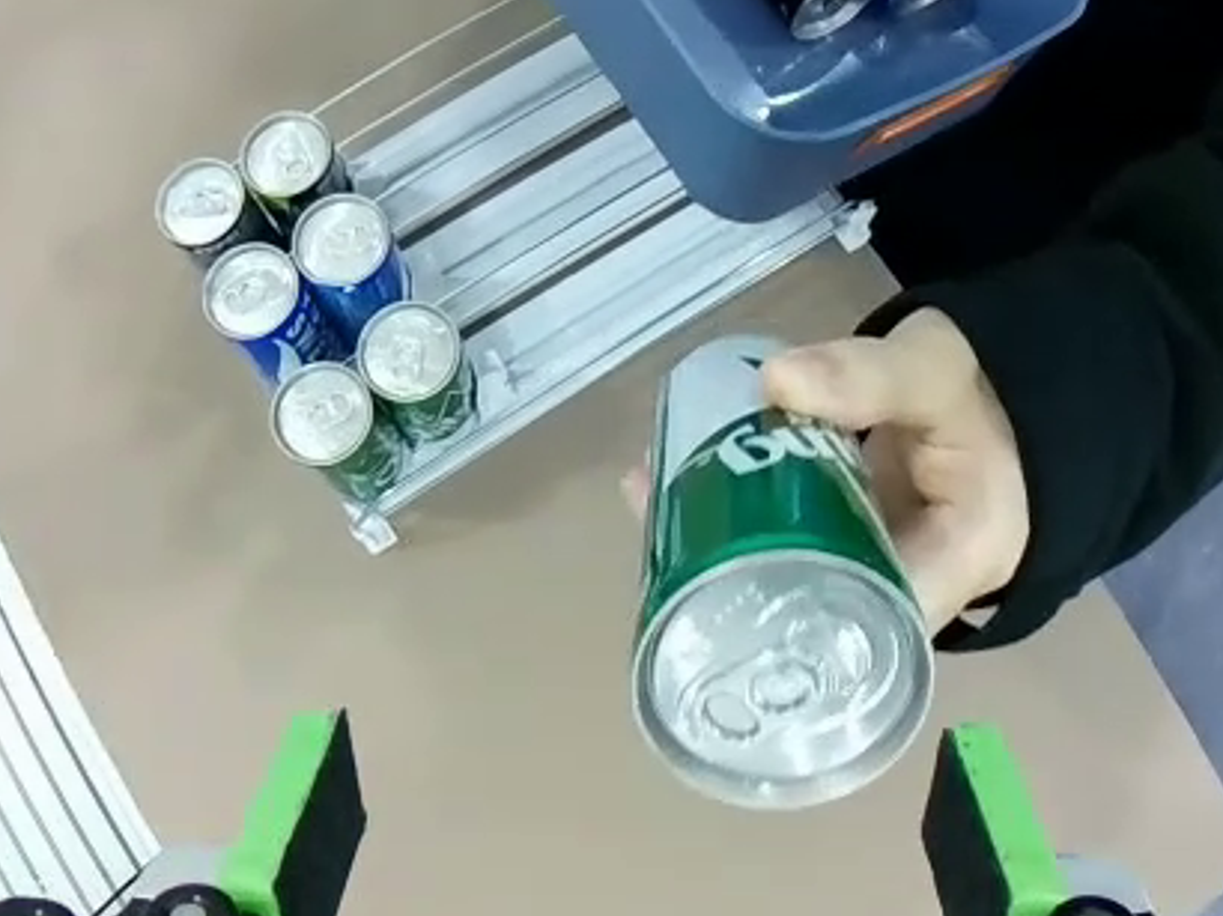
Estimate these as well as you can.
Query: Of the two, the blue plastic bin and the green can at column 323, row 419, which is closest to the camera?
Result: The blue plastic bin
Query: Roughly how far is the green can at column 323, row 419 from the blue plastic bin at column 648, row 31 in the actual scene in mm?
Result: Around 244 millimetres
Query: Can you estimate how wide the green can at column 323, row 419 actually is in mm?
Result: Around 46 millimetres
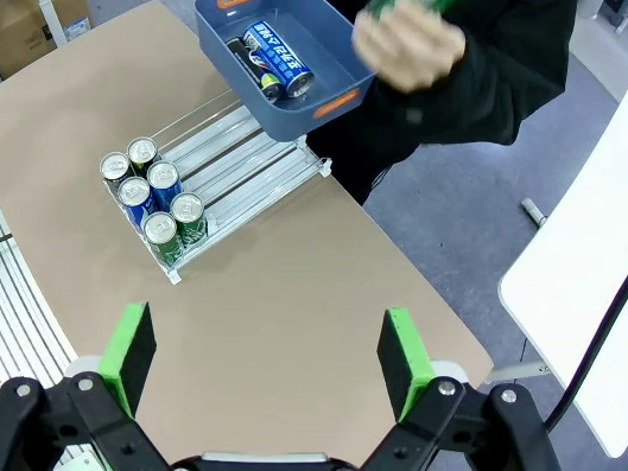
Query: Roughly how far is the blue bin at column 303, row 19 from the green can at column 160, row 230 in the actual scene in mm?
Result: Around 434 millimetres
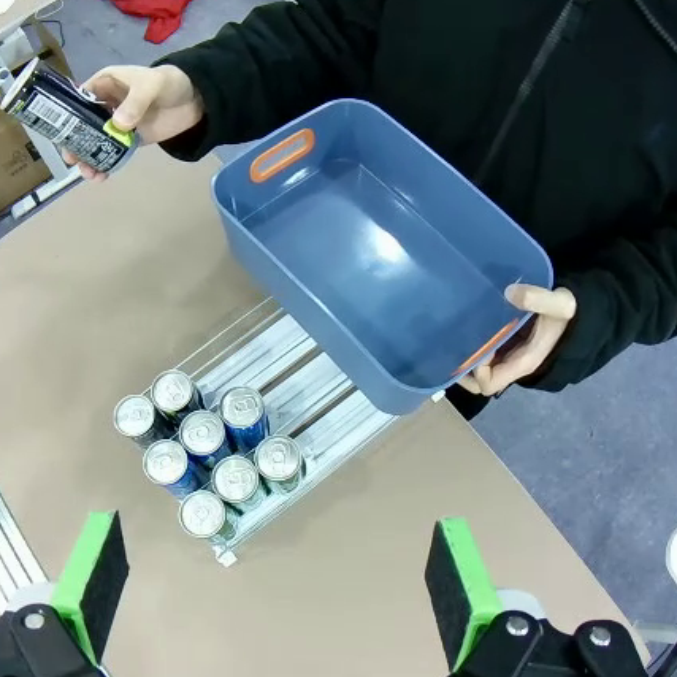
Query: Roughly how far is the dark can at column 202, row 432 from the blue plastic bin at column 379, row 246 in the actual scene in mm?
Result: Around 281 millimetres
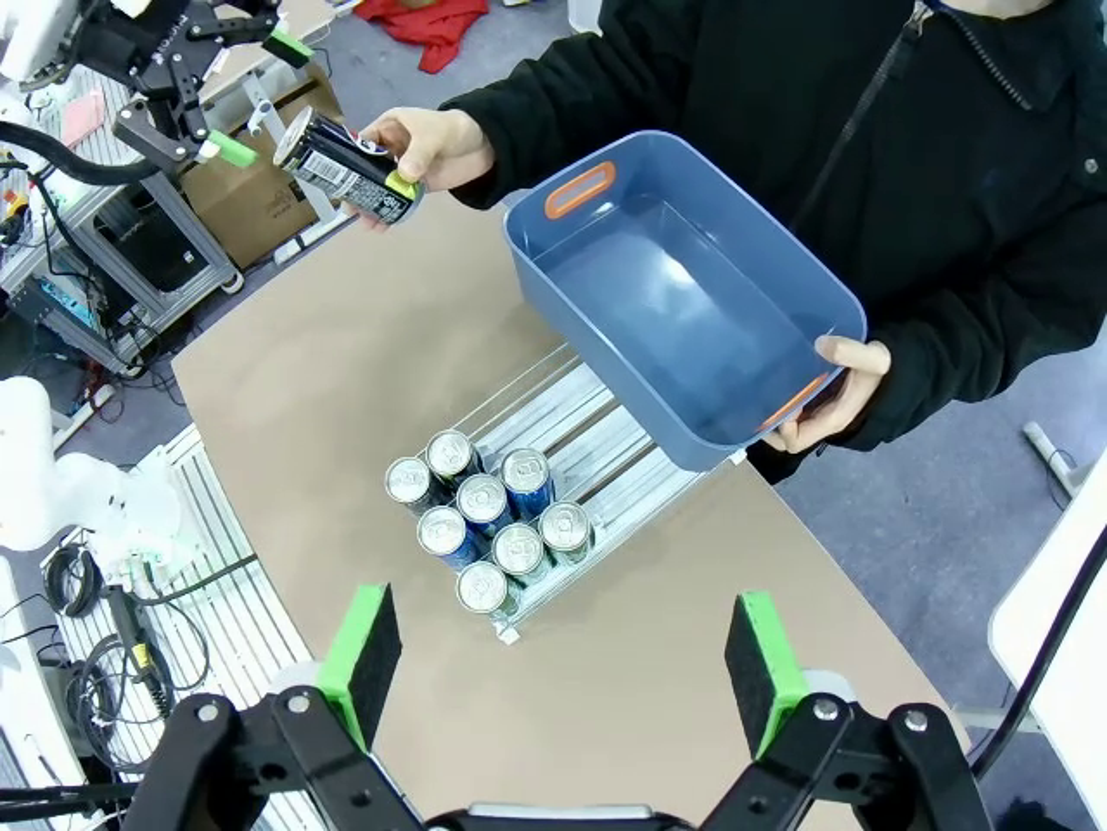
Query: Roughly how far is the blue plastic bin at column 685, row 295 from the dark can at column 481, row 494 in the actual scene in mm?
Result: Around 285 millimetres
